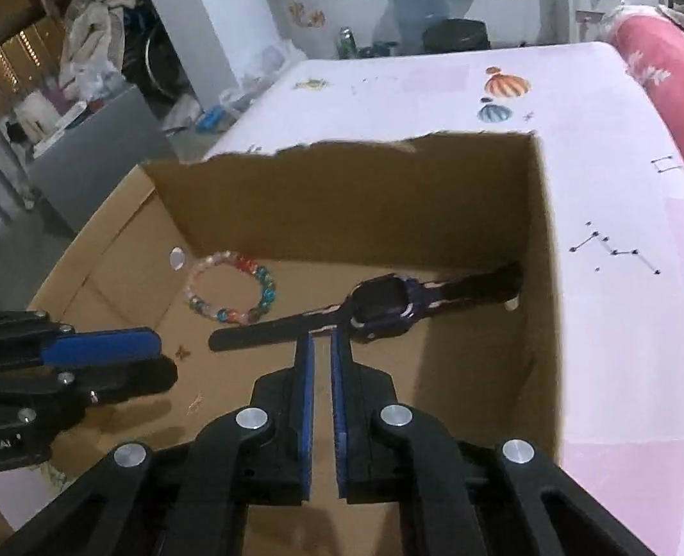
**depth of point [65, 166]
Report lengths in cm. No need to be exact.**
117

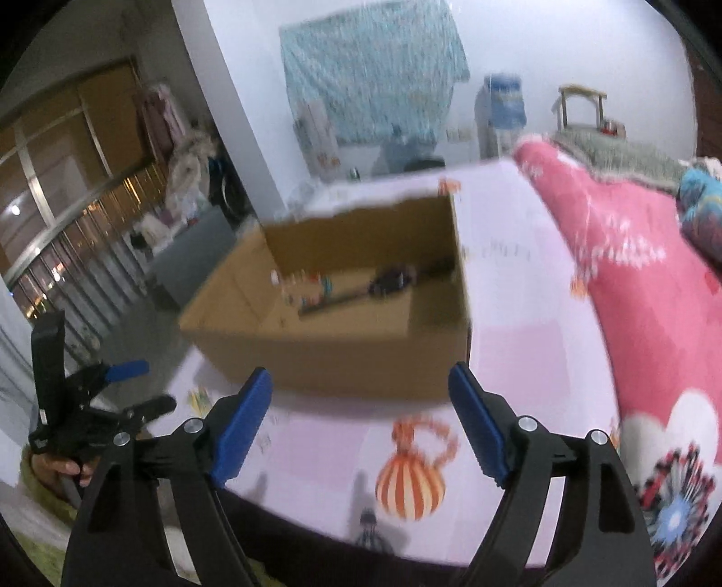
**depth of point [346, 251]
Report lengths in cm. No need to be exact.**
39

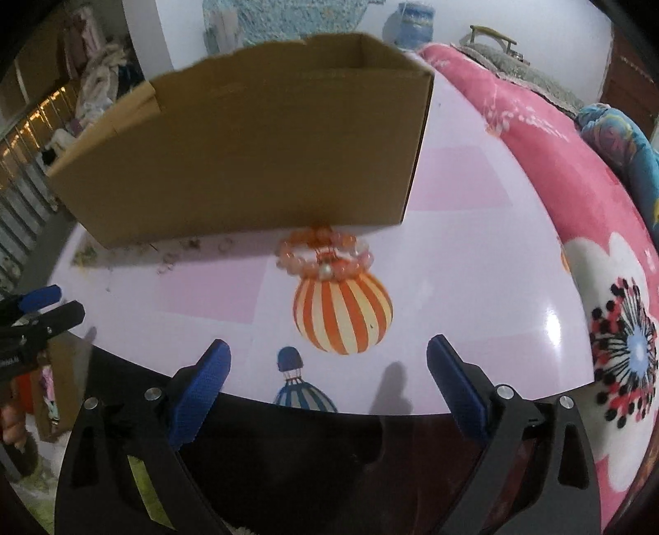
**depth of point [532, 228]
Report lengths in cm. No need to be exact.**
16

